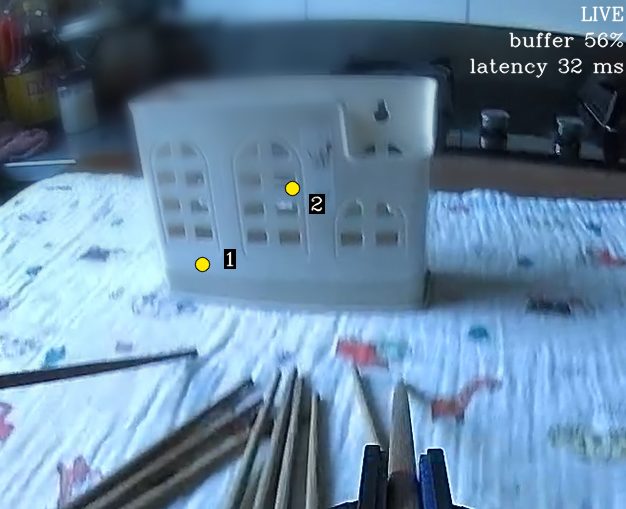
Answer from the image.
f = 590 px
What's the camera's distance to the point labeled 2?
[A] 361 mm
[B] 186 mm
[A]
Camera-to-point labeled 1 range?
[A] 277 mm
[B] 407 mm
[B]
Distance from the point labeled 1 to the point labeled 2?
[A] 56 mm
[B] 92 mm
[B]
